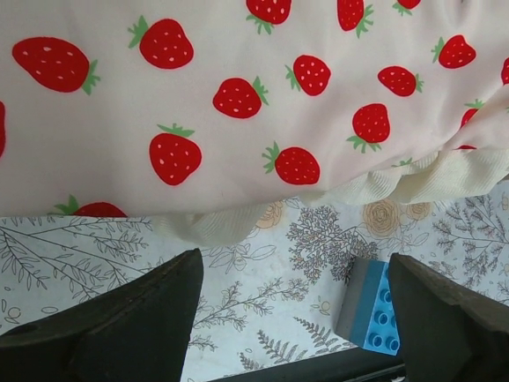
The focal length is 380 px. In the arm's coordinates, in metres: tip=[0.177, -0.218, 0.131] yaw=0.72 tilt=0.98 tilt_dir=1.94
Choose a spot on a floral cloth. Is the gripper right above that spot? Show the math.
Floral cloth: at (139, 108)
Going straight down, the gripper lands at: (215, 247)
Offset right in the picture ≈ -0.058 m
Offset up in the picture ≈ 0.051 m
Picture right, in the arm's axes = (cos(yaw), sin(yaw)) = (cos(0.72), sin(0.72)) = (0.752, 0.659)
Picture up, in the arm's axes = (-sin(yaw), cos(yaw)) = (-0.659, 0.752)
Move = offset right * picture right + offset up * picture up = -0.058 * (0.752, 0.659) + 0.051 * (-0.659, 0.752) = (-0.077, 0.000) m
New position = tip + move = (0.177, -0.218) + (-0.077, 0.000) = (0.100, -0.218) m
Distance to move = sqrt((-0.077)^2 + 0.000^2) = 0.077 m
Lined up (within 0.02 m)? 0.077 >= 0.02, so no
